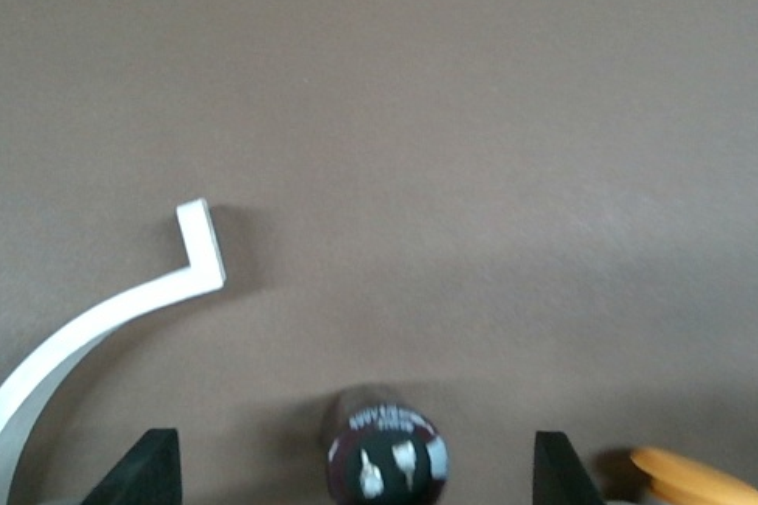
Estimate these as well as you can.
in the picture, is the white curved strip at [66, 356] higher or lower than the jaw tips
higher
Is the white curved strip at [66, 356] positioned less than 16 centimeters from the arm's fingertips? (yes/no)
yes
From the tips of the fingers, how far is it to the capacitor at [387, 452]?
32 millimeters
